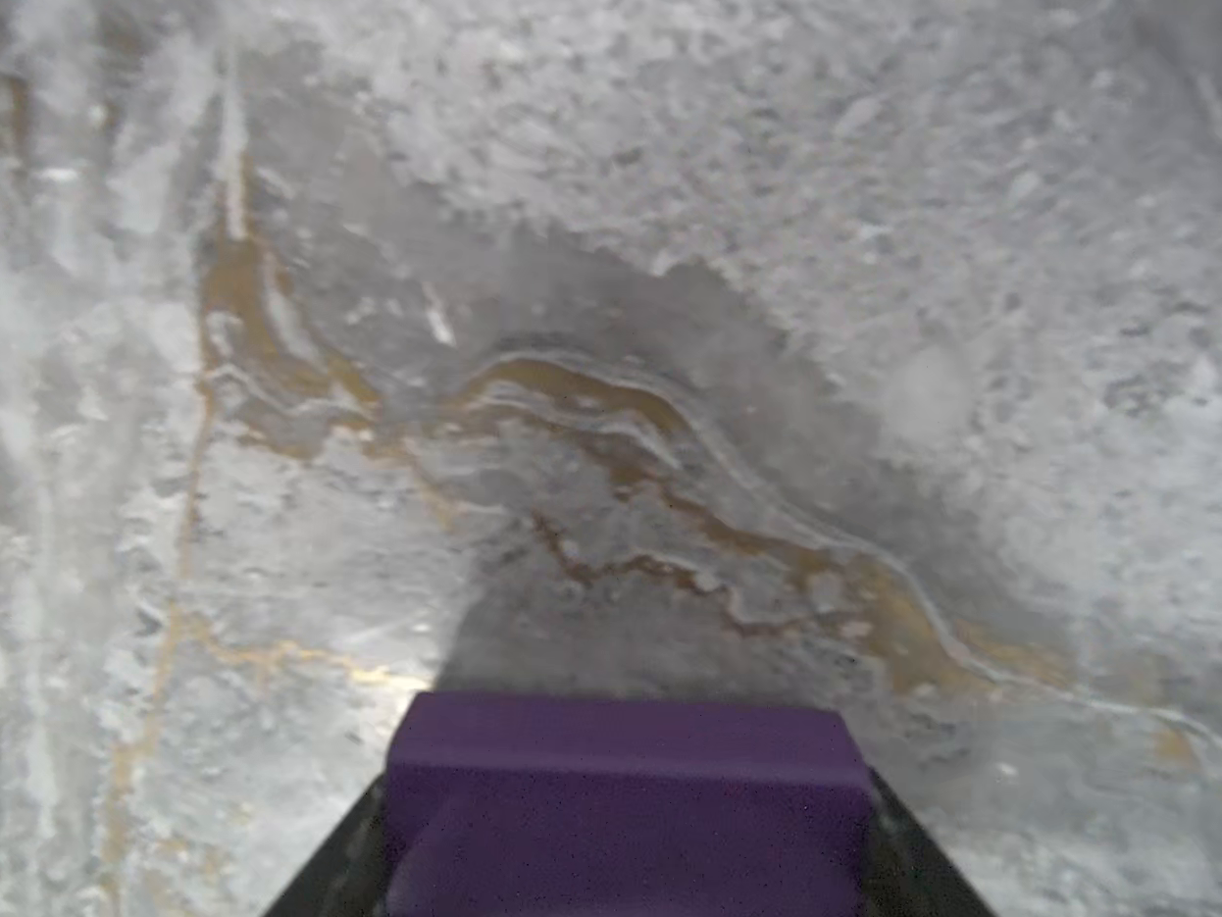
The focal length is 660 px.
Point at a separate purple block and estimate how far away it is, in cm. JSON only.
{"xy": [634, 836], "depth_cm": 8.2}
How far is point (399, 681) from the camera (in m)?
0.104
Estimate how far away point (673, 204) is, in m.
0.090
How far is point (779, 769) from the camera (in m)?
0.082
